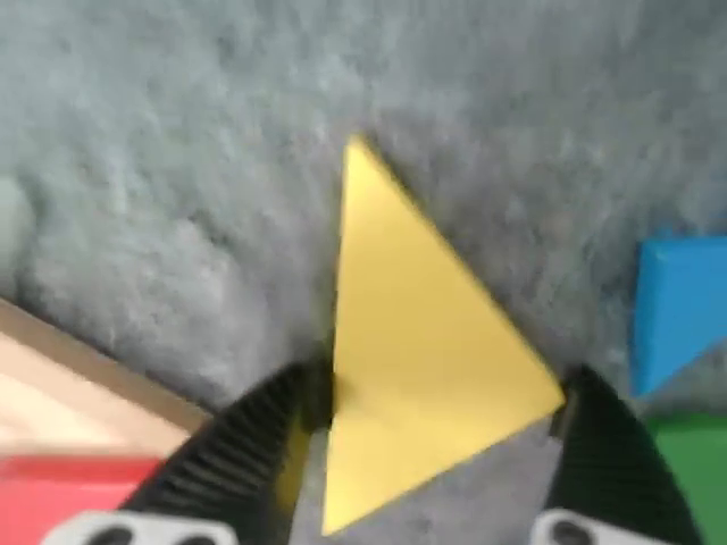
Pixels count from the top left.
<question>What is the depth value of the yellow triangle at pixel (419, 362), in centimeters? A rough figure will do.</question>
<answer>11 centimeters, roughly.</answer>
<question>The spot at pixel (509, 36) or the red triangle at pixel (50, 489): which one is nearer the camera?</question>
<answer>The closer one is the spot at pixel (509, 36).</answer>
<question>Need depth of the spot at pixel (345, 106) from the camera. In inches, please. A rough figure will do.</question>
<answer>The camera is 4 inches from the spot at pixel (345, 106).</answer>
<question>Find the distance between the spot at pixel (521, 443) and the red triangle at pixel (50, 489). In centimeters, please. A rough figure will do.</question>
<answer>They're about 11 centimeters apart.</answer>
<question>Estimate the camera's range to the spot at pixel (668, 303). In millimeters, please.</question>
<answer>Roughly 100 millimeters.</answer>
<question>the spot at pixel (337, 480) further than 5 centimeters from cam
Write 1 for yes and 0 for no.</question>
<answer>1</answer>
